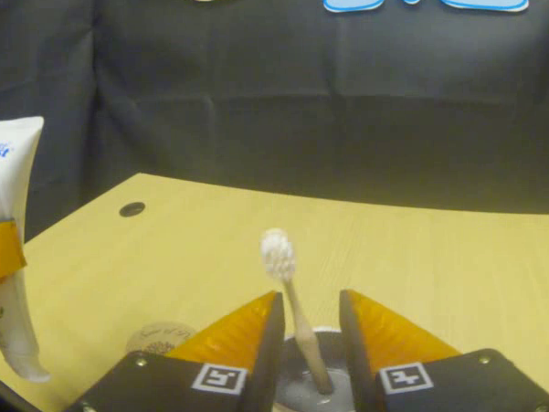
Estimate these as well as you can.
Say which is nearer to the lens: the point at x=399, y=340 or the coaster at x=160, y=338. The point at x=399, y=340.
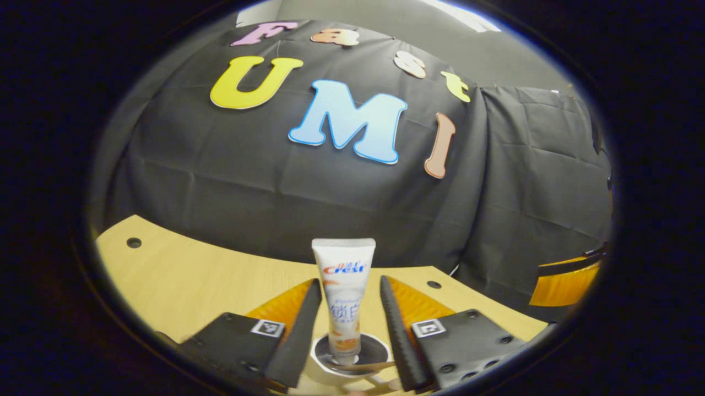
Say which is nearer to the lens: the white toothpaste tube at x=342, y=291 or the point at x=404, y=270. The white toothpaste tube at x=342, y=291.
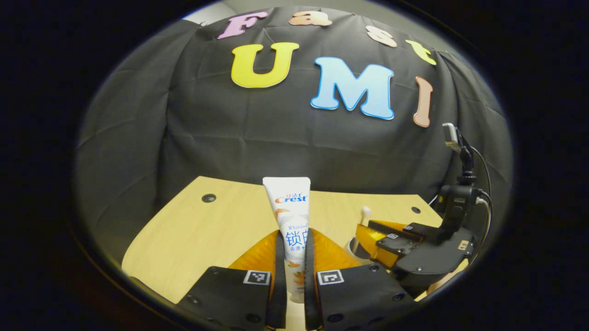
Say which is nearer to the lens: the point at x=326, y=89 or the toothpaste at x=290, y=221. The toothpaste at x=290, y=221.
